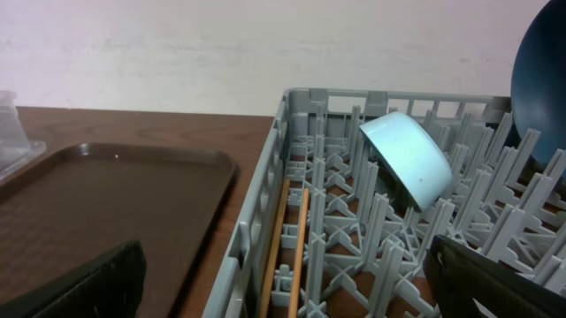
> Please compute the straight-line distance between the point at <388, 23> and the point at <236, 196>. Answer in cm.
40.3 cm
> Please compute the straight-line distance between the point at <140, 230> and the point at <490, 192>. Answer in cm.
42.2 cm
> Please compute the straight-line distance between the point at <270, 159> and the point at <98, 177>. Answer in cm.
28.8 cm
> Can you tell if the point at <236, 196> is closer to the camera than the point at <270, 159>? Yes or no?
no
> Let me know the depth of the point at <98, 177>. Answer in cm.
41.9 cm
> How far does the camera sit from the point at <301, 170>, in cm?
41.4 cm
